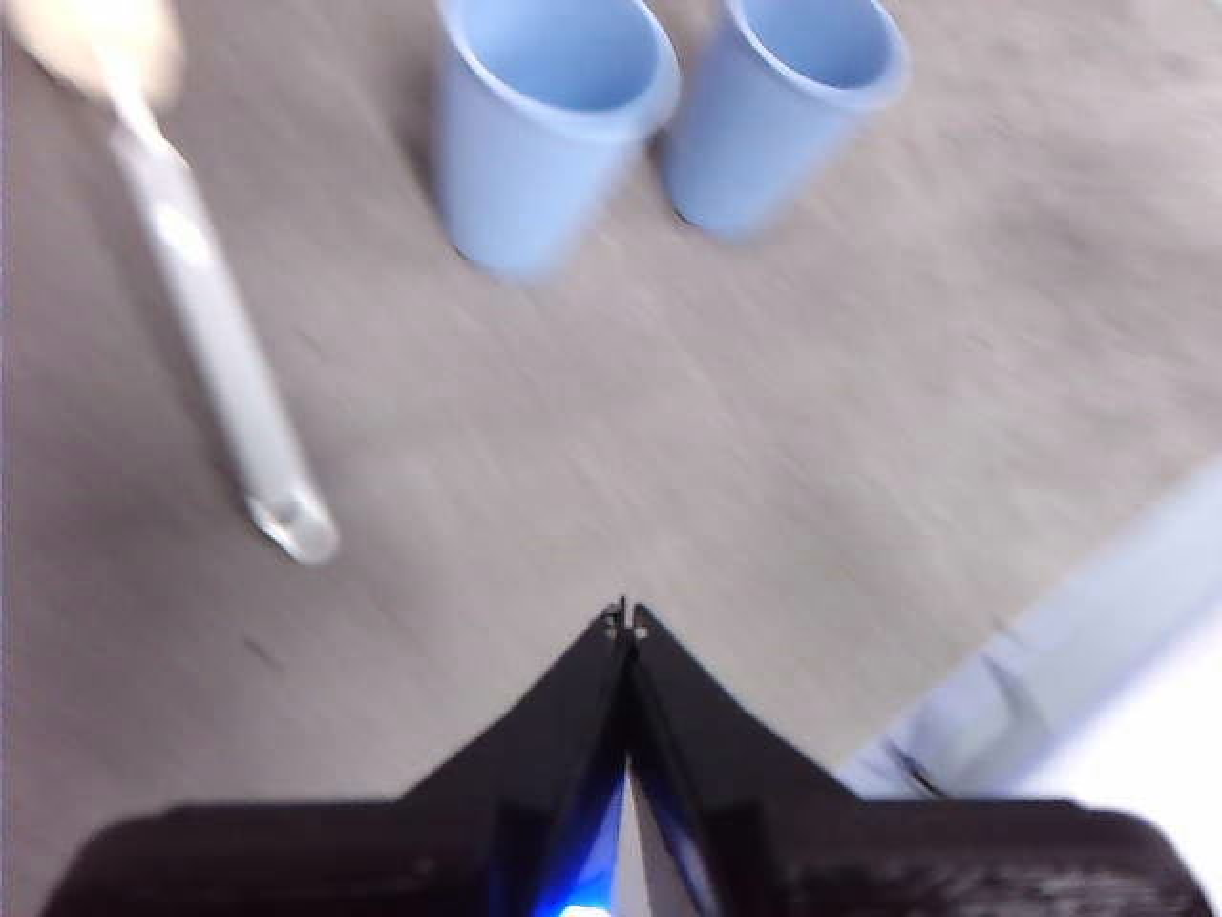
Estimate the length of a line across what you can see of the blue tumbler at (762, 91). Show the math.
True size ≈ 7.1 cm
Edges: (711, 40), (828, 158)
Apparent size = sqrt((828 - 711)^2 + (158 - 40)^2) = 166 px
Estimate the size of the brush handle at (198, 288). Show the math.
True size ≈ 18.1 cm
Edges: (135, 132), (310, 561)
Apparent size = sqrt((310 - 135)^2 + (561 - 132)^2) = 463 px
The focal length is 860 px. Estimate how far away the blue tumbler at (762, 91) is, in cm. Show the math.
Distance = focal length * true size / apparent size = 860 * 7.1 / 166 = 36.8 cm
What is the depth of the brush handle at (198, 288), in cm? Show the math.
Distance = focal length * true size / apparent size = 860 * 18.1 / 463 = 33.6 cm
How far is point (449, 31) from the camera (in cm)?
29.4
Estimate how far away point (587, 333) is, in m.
0.396
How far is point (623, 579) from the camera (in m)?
0.354
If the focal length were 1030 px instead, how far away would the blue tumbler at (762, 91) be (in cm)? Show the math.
Distance = focal length * true size / apparent size = 1030 * 7.1 / 166 = 44.1 cm
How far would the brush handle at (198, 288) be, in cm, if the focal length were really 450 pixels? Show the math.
Distance = focal length * true size / apparent size = 450 * 18.1 / 463 = 17.6 cm
